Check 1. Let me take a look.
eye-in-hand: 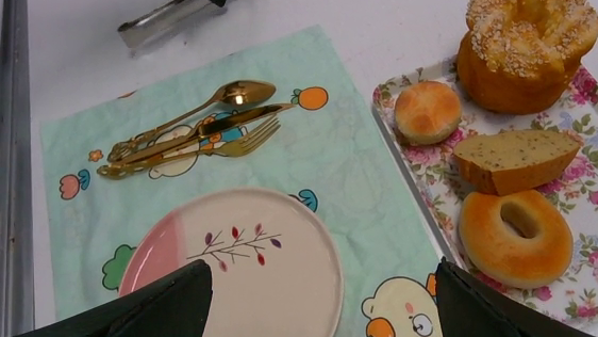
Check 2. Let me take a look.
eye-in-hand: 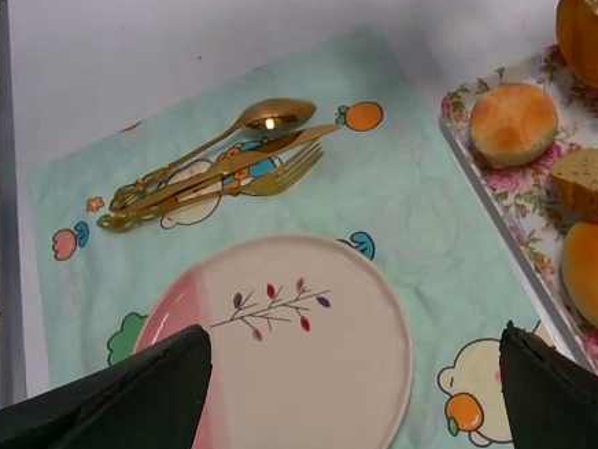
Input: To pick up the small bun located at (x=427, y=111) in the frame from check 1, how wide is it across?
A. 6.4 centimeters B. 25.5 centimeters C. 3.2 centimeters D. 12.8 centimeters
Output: A
